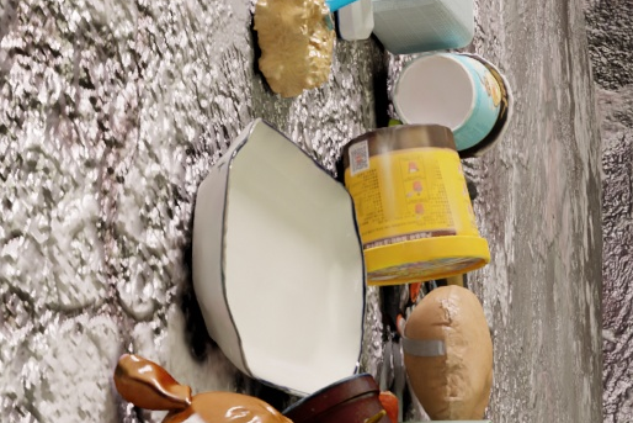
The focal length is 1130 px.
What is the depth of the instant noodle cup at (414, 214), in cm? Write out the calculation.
Edges: (390, 127), (432, 280)
Physical size ≈ 13.0 cm
Apparent size = √((432 - 390)² + (280 - 127)²) = 159 px
Depth = focal length × physical size / apparent size = 1130 × 13.0 / 159 = 92.4 cm
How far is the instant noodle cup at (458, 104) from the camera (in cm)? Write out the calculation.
Edges: (392, 99), (509, 99)
Physical size ≈ 11.2 cm
Apparent size = 509 - 392 = 117 px
Depth = focal length × physical size / apparent size = 1130 × 11.2 / 117 = 108.2 cm
